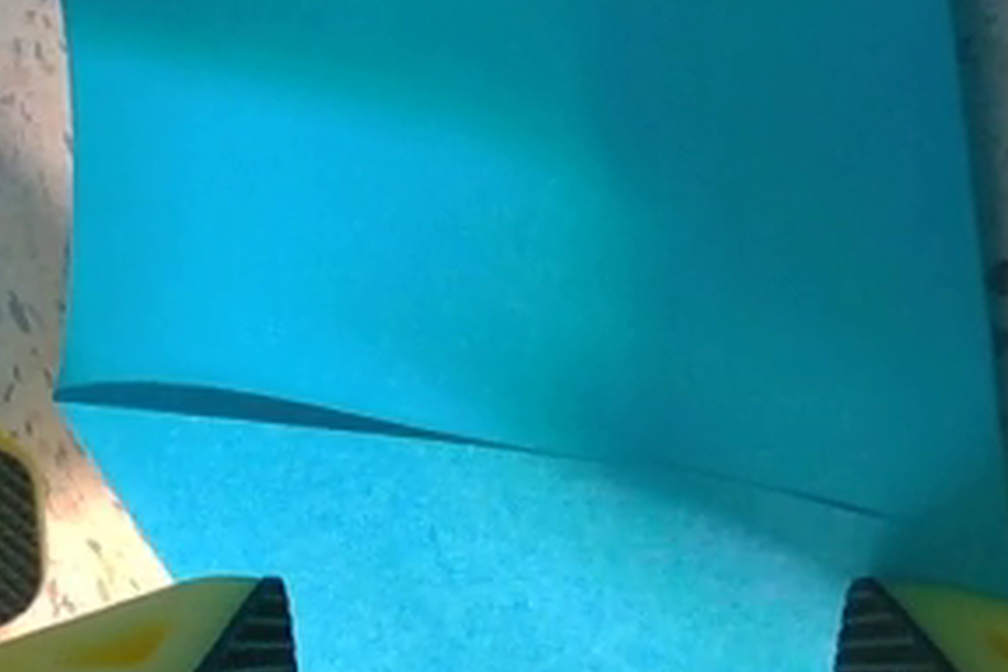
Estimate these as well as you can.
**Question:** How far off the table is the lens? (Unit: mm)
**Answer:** 78 mm

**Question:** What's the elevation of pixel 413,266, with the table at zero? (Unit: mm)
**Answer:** 0 mm

